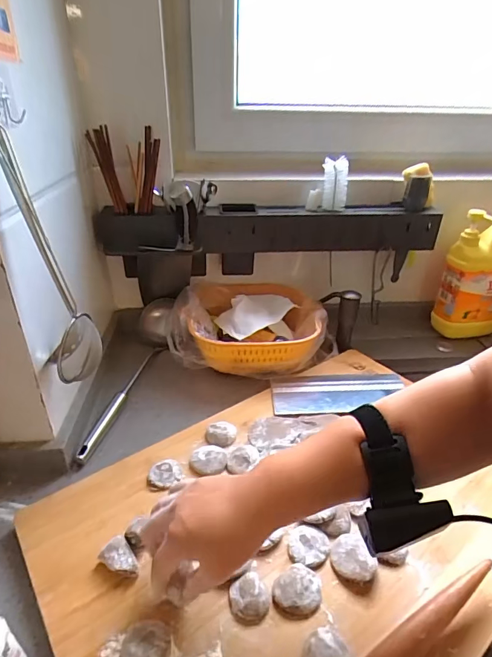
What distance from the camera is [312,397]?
2.068 feet

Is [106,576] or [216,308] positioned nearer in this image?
[106,576]

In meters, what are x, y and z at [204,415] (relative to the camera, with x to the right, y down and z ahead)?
(-0.064, 0.133, 0.632)

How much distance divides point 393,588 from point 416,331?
0.597 metres

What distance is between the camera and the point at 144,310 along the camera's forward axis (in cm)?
82.5

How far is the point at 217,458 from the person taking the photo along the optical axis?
0.513 m

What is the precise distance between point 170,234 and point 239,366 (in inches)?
10.50

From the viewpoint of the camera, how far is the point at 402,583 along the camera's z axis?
1.289 feet

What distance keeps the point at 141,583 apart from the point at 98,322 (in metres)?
0.566

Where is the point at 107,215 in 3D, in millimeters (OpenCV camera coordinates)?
(-238, -193, 704)

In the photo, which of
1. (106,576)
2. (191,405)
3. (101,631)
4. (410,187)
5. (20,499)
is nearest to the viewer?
(101,631)

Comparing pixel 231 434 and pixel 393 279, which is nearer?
pixel 231 434

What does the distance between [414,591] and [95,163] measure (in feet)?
2.399

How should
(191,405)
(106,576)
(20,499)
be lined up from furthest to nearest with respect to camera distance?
1. (191,405)
2. (20,499)
3. (106,576)

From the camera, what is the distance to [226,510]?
1.094 feet

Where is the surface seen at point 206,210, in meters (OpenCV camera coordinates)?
(-0.070, -0.208, 0.723)

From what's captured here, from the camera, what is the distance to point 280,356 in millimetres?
673

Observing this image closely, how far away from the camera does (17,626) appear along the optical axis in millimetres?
373

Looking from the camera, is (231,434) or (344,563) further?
(231,434)

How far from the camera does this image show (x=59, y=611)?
14.51 inches

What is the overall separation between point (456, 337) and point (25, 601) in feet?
2.729

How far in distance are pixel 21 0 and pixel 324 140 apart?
554 millimetres

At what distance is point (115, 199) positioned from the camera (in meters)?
0.703
